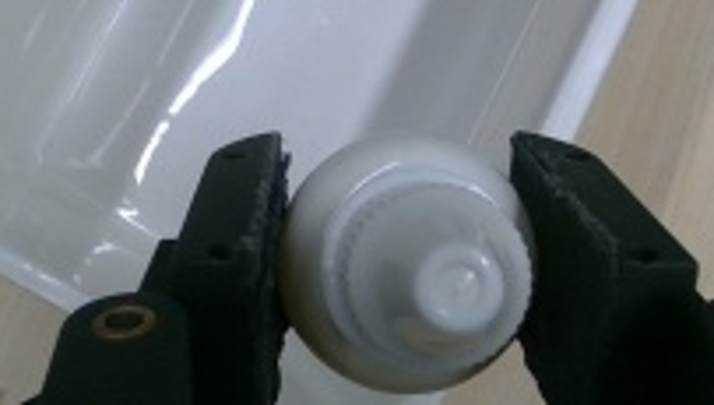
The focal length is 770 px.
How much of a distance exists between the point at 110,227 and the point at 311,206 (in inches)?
8.75

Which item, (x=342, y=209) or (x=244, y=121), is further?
(x=244, y=121)

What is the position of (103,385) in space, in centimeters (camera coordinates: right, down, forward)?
(-2.1, 1.5, 6.2)

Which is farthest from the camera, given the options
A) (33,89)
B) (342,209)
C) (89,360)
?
(33,89)

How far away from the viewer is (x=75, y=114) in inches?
11.75

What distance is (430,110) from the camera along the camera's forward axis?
0.966 feet

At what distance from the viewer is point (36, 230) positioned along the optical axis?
29.2 cm

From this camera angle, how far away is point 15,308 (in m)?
0.292

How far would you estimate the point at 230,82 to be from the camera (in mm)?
299

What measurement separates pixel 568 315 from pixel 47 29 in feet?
0.847

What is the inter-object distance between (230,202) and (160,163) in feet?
0.714

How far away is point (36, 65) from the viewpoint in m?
0.289

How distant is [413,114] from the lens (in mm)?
295

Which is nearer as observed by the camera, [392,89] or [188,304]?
[188,304]

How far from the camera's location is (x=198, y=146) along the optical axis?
0.296m

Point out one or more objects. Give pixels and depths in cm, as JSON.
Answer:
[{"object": "small round white bottle", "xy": [402, 262], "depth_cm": 8.2}]

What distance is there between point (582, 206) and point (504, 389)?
8.22 inches

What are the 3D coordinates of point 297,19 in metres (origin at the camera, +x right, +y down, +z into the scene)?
(-0.024, -0.073, 0.300)
